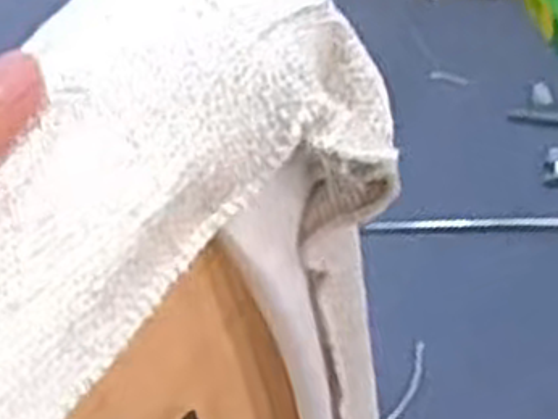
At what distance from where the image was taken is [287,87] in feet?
1.21

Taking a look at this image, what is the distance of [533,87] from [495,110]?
0.03 metres

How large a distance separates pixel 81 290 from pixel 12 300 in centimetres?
1.8

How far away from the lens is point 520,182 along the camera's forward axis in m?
0.90

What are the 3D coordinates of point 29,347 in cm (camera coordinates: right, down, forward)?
(-6.5, 3.6, 33.0)

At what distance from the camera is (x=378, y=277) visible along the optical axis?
84.1 cm

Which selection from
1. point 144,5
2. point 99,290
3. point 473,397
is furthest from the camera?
point 473,397

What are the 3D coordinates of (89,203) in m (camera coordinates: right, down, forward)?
(-0.052, -0.002, 0.347)

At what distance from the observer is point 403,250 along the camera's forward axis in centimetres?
84.9

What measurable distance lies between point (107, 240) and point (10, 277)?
0.092ft

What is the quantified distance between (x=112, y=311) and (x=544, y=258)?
55.0 centimetres

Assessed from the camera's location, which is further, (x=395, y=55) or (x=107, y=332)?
(x=395, y=55)

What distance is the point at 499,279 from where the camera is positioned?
84.0cm

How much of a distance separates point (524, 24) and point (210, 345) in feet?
2.04

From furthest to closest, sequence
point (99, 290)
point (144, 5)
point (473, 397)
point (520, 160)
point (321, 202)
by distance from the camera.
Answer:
point (520, 160) > point (473, 397) > point (321, 202) > point (144, 5) > point (99, 290)

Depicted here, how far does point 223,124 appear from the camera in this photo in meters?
0.37

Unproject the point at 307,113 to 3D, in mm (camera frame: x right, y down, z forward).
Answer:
(8, -28, 371)

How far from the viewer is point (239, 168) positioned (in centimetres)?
37.1

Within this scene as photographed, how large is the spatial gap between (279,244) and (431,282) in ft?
1.47

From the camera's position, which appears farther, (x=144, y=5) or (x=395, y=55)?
(x=395, y=55)

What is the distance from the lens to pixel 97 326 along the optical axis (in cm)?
34.0

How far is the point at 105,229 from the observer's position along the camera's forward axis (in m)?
0.34
